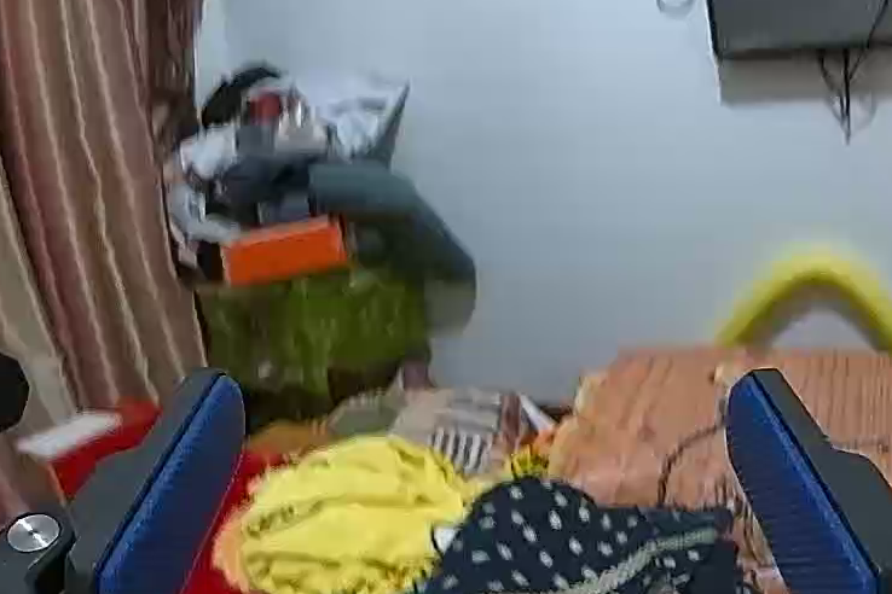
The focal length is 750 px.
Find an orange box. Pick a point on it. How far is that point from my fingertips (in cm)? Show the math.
Where the fingertips would meet: at (485, 394), depth ≈ 12.9 cm
Orange box: at (282, 250), depth ≈ 158.2 cm
Ahead = object depth - fingertip depth = 158.2 - 12.9 = 145.3 cm
Right of the fingertips ≈ -42.8 cm
Down from the fingertips ≈ 9.8 cm
Straight-line distance = √(ahead² + right² + down²) = √(145.3² + (-42.8)² + 9.8²) = 151.8 cm
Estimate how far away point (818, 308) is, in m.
1.44
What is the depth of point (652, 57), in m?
1.56
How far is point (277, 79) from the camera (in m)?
2.04
